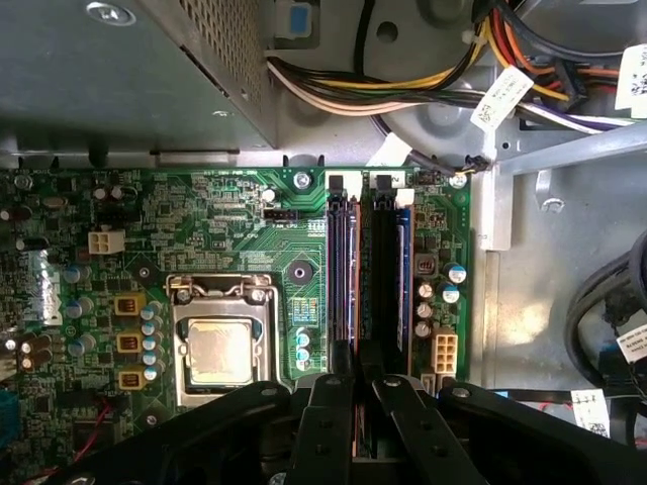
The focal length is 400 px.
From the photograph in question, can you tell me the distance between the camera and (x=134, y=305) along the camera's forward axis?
0.187 m

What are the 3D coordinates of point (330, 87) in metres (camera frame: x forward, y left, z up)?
(0.175, -0.003, 0.070)

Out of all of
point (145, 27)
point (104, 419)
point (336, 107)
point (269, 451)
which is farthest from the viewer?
point (104, 419)

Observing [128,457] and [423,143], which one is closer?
[128,457]

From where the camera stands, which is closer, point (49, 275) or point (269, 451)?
point (269, 451)

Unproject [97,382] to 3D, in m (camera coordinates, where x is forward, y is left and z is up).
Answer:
(0.198, 0.113, -0.068)

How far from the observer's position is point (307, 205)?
0.615 ft

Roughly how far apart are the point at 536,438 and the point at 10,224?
0.227m

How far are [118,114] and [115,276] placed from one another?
0.098 m

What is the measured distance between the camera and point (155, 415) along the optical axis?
19.8 cm

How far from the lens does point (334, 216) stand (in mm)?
170

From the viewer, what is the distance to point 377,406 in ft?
0.363

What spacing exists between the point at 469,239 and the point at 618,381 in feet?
0.309

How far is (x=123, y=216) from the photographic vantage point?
188mm

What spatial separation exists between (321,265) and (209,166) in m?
0.071

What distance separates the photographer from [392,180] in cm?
18.4

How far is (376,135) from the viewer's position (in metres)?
0.191

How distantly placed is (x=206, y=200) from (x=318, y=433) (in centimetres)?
13.2

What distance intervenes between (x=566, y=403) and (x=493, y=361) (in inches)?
1.44

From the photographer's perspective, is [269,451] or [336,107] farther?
[336,107]

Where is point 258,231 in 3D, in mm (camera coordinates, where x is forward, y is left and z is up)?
(189, 31, 7)

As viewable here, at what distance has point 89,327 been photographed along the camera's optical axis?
0.195 metres

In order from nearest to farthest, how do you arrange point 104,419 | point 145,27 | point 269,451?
point 145,27 < point 269,451 < point 104,419
